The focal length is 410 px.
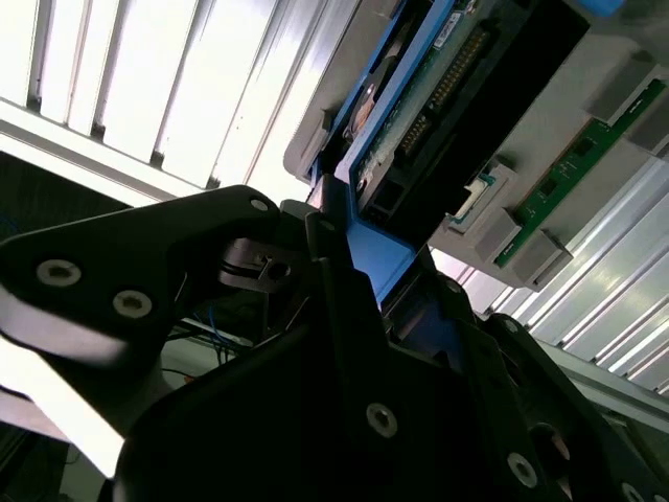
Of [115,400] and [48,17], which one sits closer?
[115,400]

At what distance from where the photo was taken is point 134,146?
0.27 meters

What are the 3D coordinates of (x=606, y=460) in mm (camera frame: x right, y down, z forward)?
(55, 42, 82)

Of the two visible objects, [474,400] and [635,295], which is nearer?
[474,400]

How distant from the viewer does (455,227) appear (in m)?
0.28

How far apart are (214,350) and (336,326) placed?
130.1 cm

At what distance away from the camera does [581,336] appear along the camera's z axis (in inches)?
13.79

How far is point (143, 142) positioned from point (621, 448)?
285mm

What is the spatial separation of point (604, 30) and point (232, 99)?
0.709 feet

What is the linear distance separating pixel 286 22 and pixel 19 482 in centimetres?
217.9

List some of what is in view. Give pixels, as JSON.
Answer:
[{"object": "disk", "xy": [460, 83]}]

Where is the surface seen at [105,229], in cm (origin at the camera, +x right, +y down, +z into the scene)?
(-4.4, -0.4, 7.9)

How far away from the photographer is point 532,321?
342 mm

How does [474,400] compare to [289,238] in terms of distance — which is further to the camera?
[289,238]

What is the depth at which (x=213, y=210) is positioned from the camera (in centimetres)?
10.0

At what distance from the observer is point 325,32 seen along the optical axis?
0.23m

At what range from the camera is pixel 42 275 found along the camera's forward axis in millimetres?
65

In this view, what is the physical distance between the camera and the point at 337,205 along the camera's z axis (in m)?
0.13
